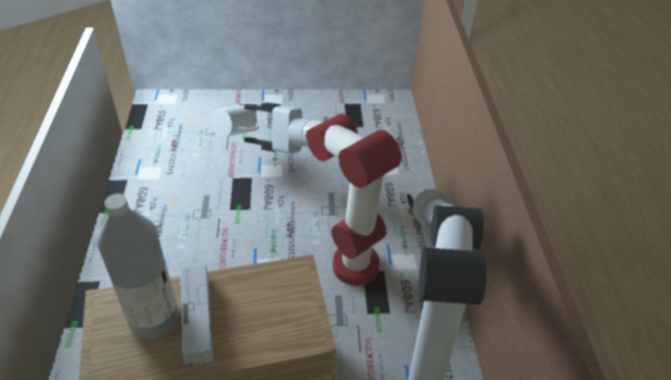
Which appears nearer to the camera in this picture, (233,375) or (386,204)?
(233,375)

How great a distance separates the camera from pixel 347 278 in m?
1.50

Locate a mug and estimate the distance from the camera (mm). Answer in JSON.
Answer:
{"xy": [233, 121], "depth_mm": 1654}

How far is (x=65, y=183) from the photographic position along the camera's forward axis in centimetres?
167.8

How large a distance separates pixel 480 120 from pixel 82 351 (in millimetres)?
920

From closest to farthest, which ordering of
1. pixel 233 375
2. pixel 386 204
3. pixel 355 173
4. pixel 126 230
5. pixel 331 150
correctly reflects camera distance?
pixel 126 230
pixel 233 375
pixel 355 173
pixel 331 150
pixel 386 204

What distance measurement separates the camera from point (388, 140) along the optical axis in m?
1.25

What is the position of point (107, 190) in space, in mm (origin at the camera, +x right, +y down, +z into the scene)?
(-650, -1, 1733)

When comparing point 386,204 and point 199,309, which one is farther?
point 386,204

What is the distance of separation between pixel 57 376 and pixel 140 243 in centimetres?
62.3

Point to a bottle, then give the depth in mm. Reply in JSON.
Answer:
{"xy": [137, 270], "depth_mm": 935}

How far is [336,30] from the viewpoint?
76.29 inches

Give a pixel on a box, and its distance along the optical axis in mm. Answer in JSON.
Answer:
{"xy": [196, 315], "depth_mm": 1062}

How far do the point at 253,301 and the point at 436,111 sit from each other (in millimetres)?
882

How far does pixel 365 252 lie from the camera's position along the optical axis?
4.827ft

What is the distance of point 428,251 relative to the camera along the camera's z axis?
2.808 ft

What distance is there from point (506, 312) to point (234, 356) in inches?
21.24

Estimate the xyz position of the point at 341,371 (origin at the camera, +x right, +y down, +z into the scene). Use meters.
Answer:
(0.015, 0.412, 1.363)

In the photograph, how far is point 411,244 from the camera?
5.335 ft

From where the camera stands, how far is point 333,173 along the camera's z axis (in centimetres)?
181.0
